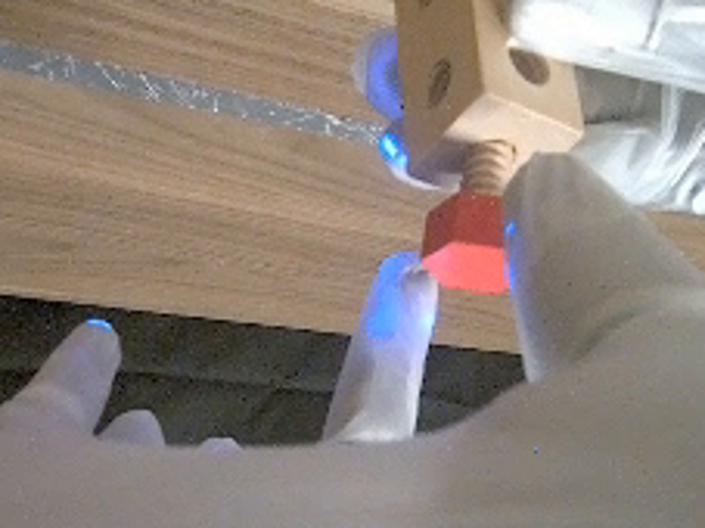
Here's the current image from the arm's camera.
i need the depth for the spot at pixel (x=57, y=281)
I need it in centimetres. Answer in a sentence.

In camera coordinates, the spot at pixel (x=57, y=281) has a depth of 52.4 cm.

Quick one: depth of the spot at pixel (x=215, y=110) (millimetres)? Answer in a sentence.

The spot at pixel (x=215, y=110) sits 391 mm from the camera.

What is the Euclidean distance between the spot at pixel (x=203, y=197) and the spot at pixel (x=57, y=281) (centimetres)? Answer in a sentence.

The spot at pixel (x=57, y=281) lies at a distance from the spot at pixel (x=203, y=197) of about 15.8 cm.

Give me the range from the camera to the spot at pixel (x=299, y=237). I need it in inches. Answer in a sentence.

The distance from the camera to the spot at pixel (x=299, y=237) is 20.2 in.

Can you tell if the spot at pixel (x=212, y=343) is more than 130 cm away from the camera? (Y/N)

N

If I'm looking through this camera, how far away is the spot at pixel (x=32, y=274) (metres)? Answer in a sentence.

Measured from the camera, the spot at pixel (x=32, y=274) is 0.512 m away.

